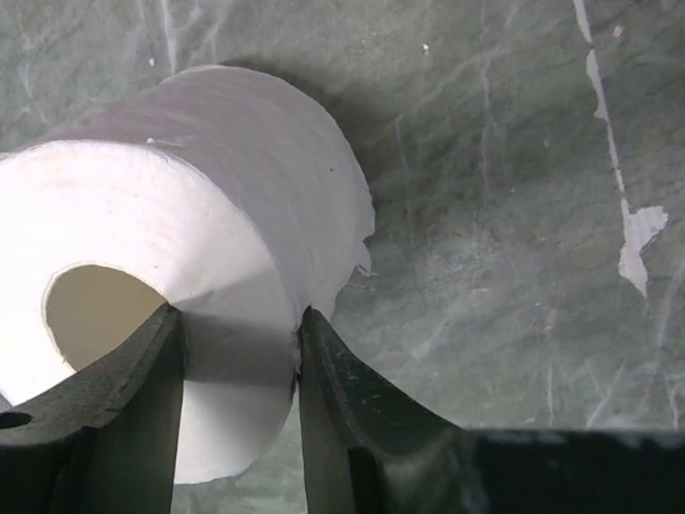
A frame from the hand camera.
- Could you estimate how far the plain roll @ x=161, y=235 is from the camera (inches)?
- It's about 4.9 inches away.
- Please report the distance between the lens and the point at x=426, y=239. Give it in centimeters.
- Its depth is about 23.0 centimeters.
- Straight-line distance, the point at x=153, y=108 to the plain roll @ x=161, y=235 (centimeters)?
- roughly 4.3 centimeters
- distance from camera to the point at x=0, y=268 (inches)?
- The camera is 5.3 inches from the point at x=0, y=268.
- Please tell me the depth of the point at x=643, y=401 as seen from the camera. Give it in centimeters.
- Roughly 23.2 centimeters from the viewpoint.
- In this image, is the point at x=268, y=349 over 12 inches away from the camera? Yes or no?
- no
